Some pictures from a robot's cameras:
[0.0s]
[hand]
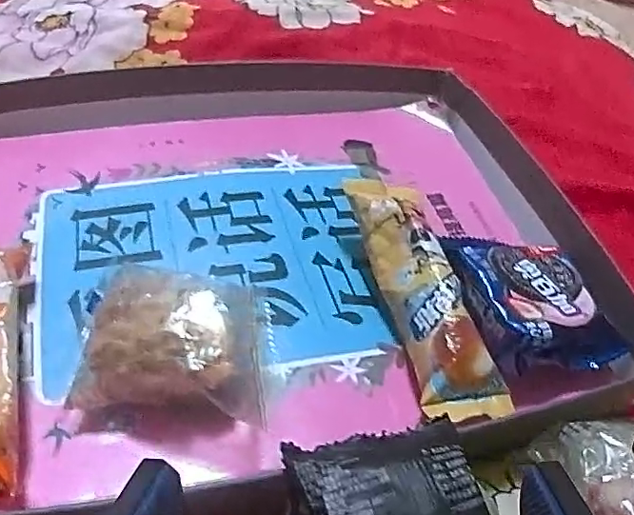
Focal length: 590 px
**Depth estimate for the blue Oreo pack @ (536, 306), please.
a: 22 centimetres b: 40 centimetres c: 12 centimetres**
a

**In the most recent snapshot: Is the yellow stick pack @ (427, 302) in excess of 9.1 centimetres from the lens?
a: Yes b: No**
a

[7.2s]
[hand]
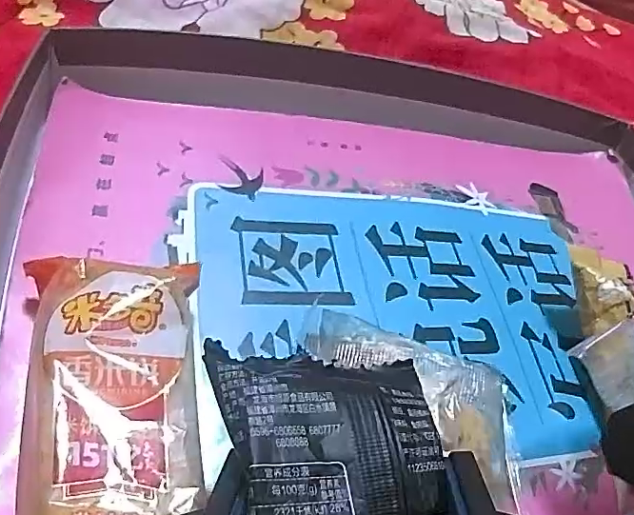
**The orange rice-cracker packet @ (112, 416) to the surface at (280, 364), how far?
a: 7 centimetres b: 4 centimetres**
b

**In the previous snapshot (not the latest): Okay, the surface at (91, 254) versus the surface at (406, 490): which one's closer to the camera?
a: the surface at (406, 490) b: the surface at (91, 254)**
a

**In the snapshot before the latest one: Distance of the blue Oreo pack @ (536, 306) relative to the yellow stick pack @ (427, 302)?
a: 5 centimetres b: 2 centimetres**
a

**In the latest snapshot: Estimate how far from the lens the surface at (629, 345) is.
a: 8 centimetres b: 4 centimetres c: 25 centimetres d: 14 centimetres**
d

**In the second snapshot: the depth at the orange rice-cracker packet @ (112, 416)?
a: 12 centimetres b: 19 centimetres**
a

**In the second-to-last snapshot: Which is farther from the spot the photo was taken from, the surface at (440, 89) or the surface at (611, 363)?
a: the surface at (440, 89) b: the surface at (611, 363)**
a

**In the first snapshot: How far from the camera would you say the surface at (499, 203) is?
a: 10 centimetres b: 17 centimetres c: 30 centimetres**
c

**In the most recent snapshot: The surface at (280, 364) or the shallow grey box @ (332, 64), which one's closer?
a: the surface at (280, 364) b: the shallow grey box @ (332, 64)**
a

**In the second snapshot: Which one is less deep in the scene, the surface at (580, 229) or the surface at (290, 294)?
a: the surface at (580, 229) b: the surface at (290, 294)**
b

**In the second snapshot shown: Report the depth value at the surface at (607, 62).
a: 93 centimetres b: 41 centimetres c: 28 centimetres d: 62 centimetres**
b

